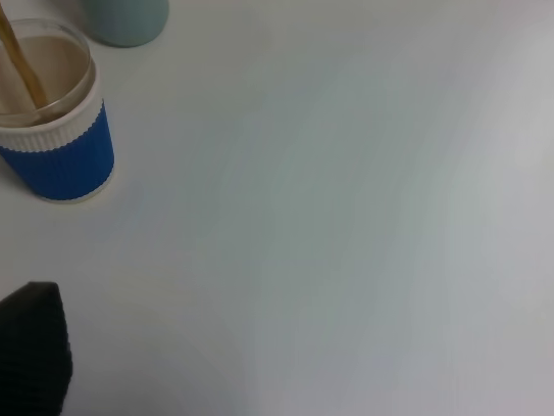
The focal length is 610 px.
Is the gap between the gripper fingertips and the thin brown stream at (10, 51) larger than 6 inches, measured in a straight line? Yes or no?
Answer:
Yes.
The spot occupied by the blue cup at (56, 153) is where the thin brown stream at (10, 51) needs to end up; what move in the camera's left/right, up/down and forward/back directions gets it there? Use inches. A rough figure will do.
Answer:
Right: 1 inch, down: 2 inches, forward: 1 inch.
